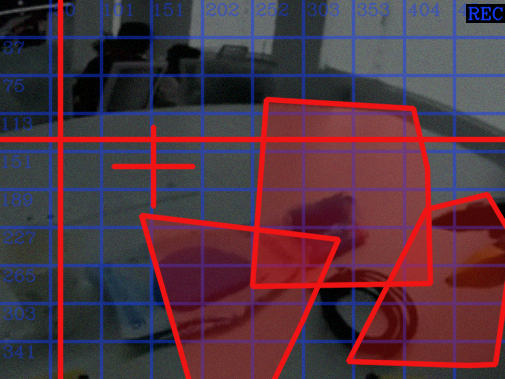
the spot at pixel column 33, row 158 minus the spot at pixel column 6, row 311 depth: 0.351 metres
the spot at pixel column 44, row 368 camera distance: 0.196 metres
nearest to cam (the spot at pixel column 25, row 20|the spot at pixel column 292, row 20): The spot at pixel column 292, row 20
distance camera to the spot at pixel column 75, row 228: 0.380 metres
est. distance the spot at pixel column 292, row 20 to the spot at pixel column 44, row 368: 3.361 metres
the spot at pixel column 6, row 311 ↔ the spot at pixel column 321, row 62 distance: 2.997 metres
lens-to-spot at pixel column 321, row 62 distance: 2.788 metres
